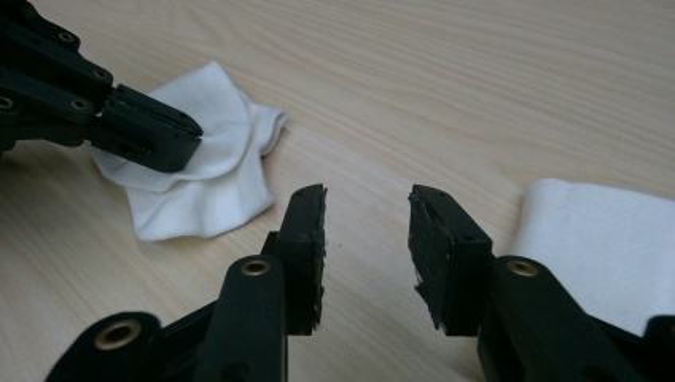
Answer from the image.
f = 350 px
camera-nearest of the white sock at (215, 182) and the point at (424, 282) ... the point at (424, 282)
Euclidean distance the point at (656, 177) to the point at (320, 35) ... 21.0 cm
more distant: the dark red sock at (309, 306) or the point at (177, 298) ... can't see any dark red sock
larger camera distance the point at (124, 140) or the point at (284, 226) ... the point at (124, 140)
